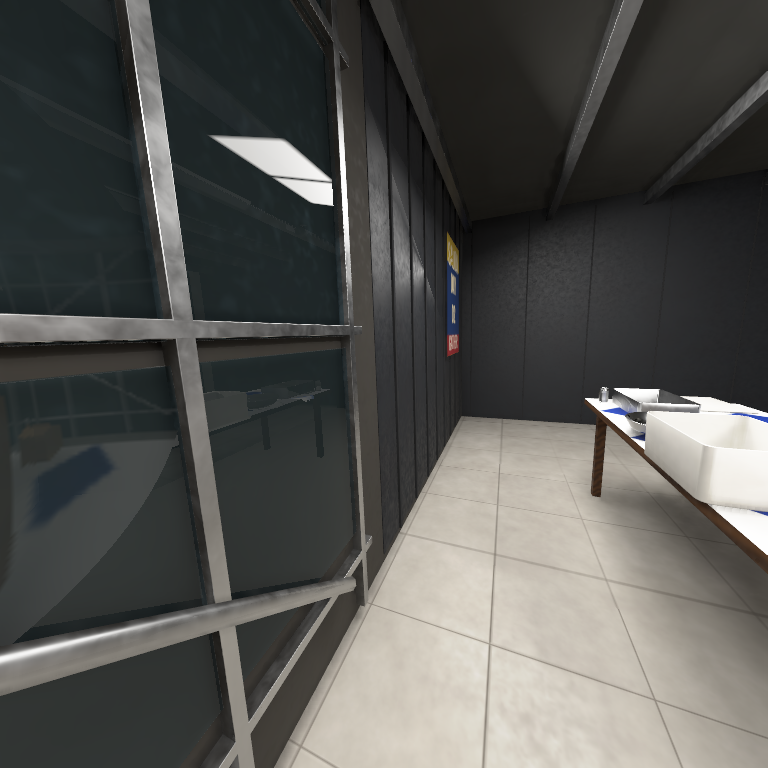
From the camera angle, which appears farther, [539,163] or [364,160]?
[539,163]

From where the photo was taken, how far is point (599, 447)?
2.451 m

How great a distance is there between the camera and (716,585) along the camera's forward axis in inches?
63.88

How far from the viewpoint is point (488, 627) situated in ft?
4.726

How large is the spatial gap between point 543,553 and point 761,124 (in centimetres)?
411.7

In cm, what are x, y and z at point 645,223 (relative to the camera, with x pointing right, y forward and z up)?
(337.0, 381.2, 206.9)

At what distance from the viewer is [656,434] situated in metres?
1.330

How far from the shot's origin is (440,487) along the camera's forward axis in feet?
9.092

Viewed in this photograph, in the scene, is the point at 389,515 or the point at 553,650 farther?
the point at 389,515

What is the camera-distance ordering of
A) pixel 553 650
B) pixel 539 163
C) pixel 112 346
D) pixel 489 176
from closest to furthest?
pixel 112 346 < pixel 553 650 < pixel 539 163 < pixel 489 176

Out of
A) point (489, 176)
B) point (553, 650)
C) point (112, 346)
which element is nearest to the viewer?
point (112, 346)

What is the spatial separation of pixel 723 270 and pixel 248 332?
17.922 feet

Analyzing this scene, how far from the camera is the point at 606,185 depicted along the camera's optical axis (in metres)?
3.590

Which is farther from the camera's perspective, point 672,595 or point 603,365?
point 603,365

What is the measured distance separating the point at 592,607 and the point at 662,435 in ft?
3.177

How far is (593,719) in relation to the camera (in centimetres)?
108.7

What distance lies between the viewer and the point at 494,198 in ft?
12.544

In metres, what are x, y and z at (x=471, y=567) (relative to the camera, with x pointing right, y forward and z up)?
(0.536, 1.813, -1.125)

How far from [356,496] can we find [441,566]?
2.830ft

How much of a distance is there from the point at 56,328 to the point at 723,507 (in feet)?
5.964

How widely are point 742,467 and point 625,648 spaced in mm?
979

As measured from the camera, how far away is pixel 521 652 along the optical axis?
132.3 centimetres

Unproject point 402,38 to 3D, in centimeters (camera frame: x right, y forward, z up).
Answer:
(9.7, 154.6, 180.6)
